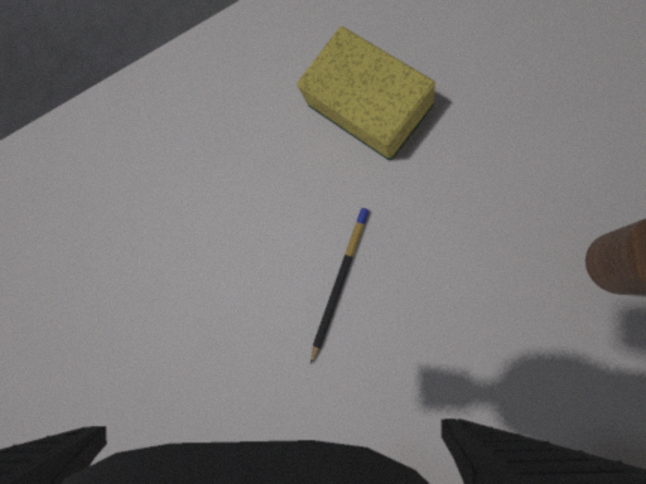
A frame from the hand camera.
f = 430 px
TCP to the sponge located at (367,92) along tool axis: 204 millimeters.
TCP to the pencil located at (340,282) along tool axis: 210 millimeters.
TCP to the cylinder located at (620,260) along tool axis: 129 millimeters.
TCP to the spot at pixel (377,85) along tool axis: 203 millimeters.
TCP to the spot at pixel (241,340) along tool axis: 225 millimeters.
TCP to the spot at pixel (372,293) along tool axis: 209 millimeters.
in-hand camera vertical offset from the gripper's centerline to the sponge located at (367,92): Up by 144 millimeters.
